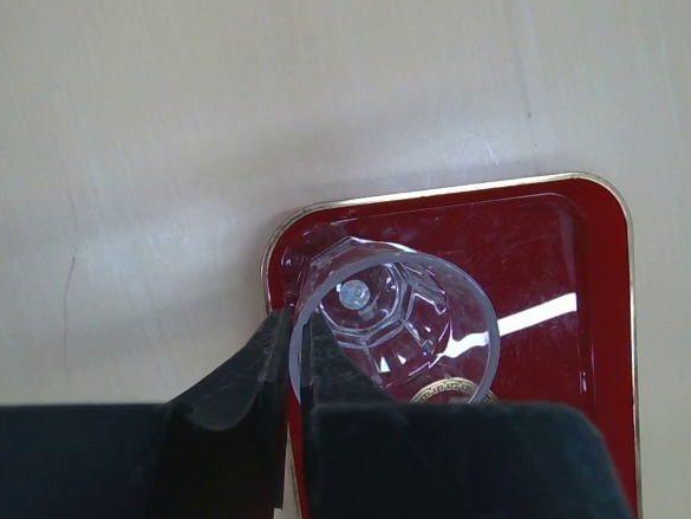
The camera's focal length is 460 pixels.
### how far left or right do the fingers have to go to be in line with the gold round emblem
Use a full sentence.
For the fingers to line up with the gold round emblem, the hand should shift 7.1 centimetres right.

